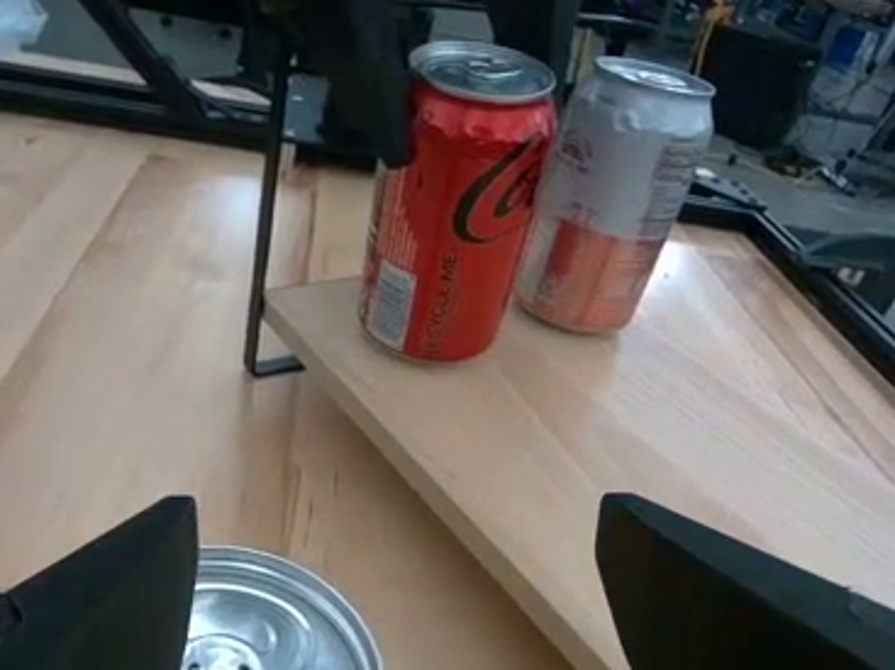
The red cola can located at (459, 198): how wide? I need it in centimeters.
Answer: 6.4 centimeters
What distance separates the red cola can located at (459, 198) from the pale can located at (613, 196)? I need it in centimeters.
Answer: 9.5 centimeters
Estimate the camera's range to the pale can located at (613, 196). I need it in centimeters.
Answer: 36.0 centimeters
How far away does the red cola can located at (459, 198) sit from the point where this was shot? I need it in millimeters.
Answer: 308 millimeters
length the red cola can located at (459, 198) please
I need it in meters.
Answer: 0.135 meters
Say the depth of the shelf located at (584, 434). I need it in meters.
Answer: 0.333 meters
